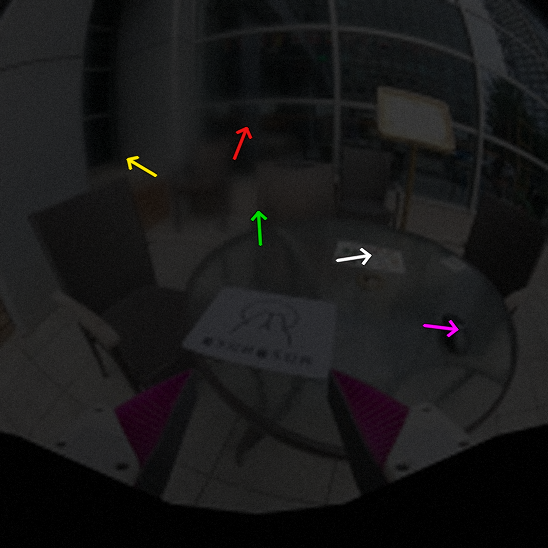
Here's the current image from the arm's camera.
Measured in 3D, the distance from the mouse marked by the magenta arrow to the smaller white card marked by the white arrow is 1.3 ft.
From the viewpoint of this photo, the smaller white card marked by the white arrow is 2.6 ft away.
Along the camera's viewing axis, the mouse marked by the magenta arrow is 1.5 ft out.
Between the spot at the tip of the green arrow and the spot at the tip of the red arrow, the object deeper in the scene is the spot at the tip of the red arrow.
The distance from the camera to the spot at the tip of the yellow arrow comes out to 10.3 ft.
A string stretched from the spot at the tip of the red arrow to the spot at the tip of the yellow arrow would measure 5.6 ft.
